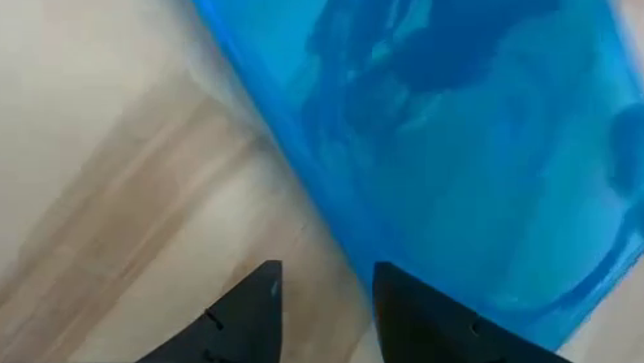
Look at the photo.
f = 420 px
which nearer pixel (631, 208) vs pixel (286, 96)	Pixel (286, 96).
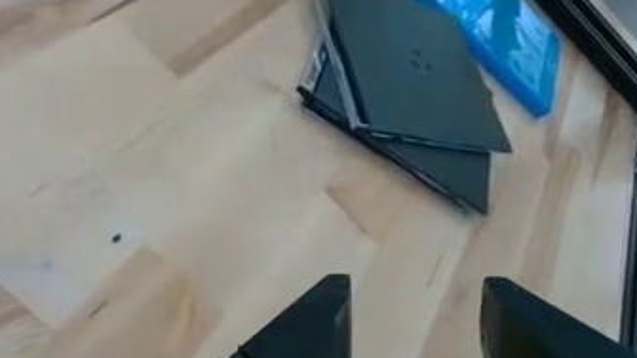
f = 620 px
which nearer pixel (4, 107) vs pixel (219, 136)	Pixel (4, 107).
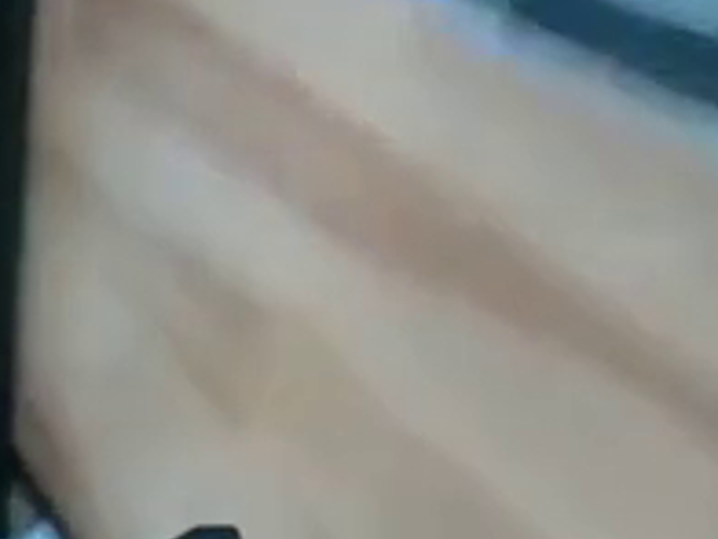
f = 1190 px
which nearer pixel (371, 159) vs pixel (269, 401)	Pixel (371, 159).
